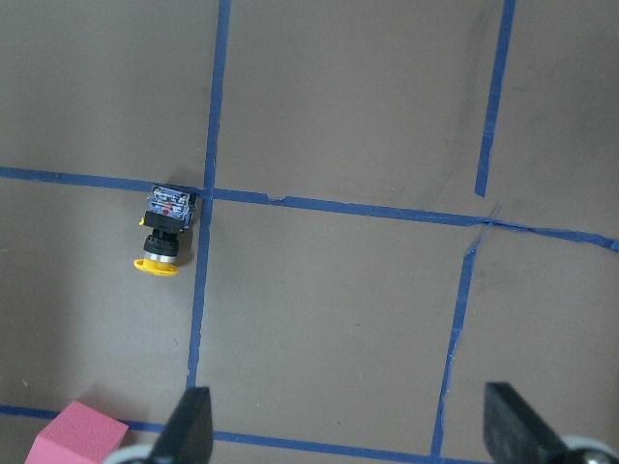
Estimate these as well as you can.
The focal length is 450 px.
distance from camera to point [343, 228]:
16 inches
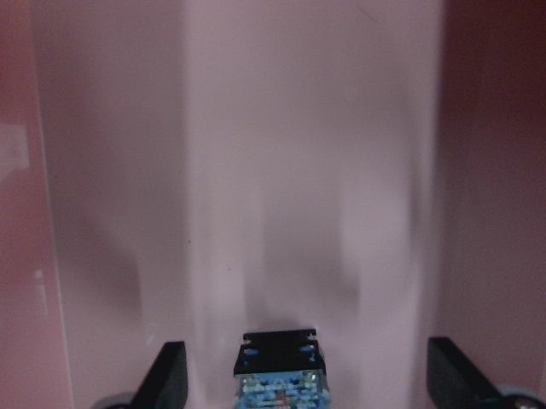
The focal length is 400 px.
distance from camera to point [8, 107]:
6 inches
